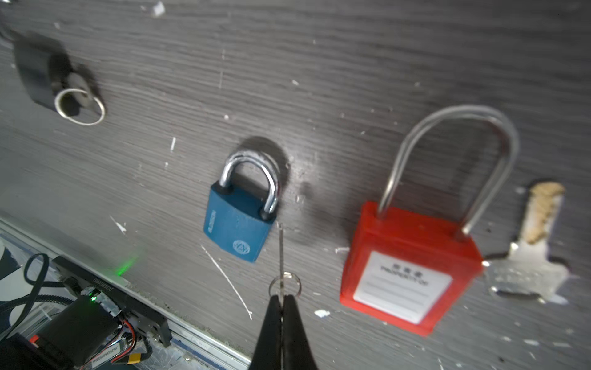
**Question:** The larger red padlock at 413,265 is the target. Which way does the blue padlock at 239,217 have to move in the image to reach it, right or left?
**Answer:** right

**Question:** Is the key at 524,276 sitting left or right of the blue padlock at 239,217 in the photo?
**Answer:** right

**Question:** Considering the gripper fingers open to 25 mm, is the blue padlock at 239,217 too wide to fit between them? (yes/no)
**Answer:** Yes.

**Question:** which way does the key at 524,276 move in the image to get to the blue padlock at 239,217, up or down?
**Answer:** up

